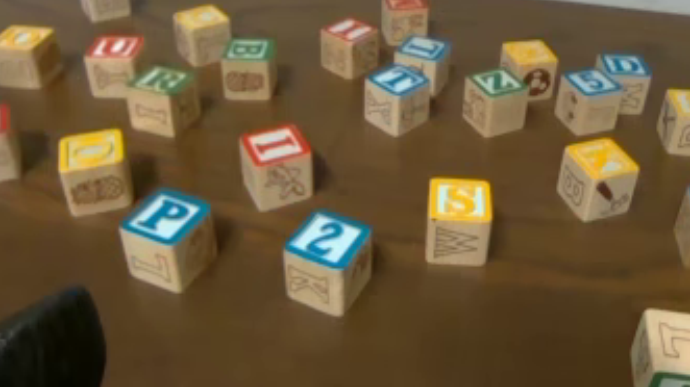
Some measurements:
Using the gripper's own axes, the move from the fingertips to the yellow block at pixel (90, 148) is 0.177 meters left, 0.092 meters down and 0.226 meters forward.
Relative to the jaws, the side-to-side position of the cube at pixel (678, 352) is 0.092 meters right.
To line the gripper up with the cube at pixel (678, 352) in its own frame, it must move 0.125 meters down.
